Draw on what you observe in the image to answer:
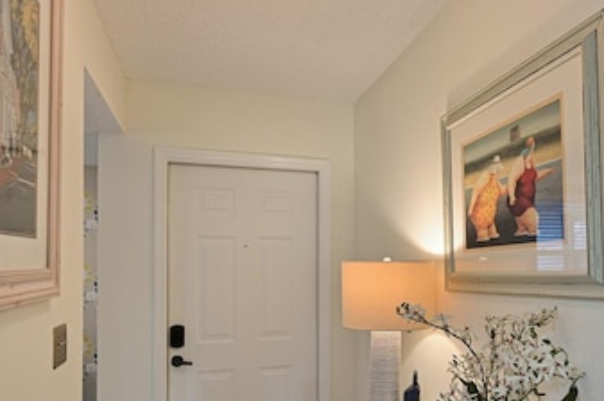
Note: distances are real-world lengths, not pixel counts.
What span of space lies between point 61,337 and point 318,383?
1714 mm

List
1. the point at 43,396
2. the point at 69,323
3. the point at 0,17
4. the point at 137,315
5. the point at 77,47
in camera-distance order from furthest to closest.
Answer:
the point at 137,315 > the point at 77,47 > the point at 69,323 > the point at 43,396 > the point at 0,17

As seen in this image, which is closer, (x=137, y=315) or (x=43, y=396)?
(x=43, y=396)

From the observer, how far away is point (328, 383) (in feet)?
9.05

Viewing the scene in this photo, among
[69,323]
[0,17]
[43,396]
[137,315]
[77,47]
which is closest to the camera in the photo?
[0,17]

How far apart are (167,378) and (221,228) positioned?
917mm

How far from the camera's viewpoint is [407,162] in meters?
2.20

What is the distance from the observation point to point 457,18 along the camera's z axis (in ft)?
5.99

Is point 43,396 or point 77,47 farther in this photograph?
point 77,47

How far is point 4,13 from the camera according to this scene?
3.67 feet

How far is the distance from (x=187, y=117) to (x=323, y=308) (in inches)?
54.3

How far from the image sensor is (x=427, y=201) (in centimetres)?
197

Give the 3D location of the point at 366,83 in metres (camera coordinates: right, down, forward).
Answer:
(0.39, -0.65, 2.73)

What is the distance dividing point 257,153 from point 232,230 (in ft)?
1.59

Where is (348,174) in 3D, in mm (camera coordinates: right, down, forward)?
(317, -150, 2995)

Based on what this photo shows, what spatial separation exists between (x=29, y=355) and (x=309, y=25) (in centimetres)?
166

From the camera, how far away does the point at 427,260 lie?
6.35 feet

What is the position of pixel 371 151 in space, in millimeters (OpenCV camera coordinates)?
(418, -268, 2686)

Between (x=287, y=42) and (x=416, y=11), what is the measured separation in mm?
633

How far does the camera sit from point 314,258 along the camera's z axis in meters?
2.91

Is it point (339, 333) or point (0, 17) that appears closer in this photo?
point (0, 17)

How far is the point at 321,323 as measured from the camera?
2829 millimetres

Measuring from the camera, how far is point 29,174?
120 cm
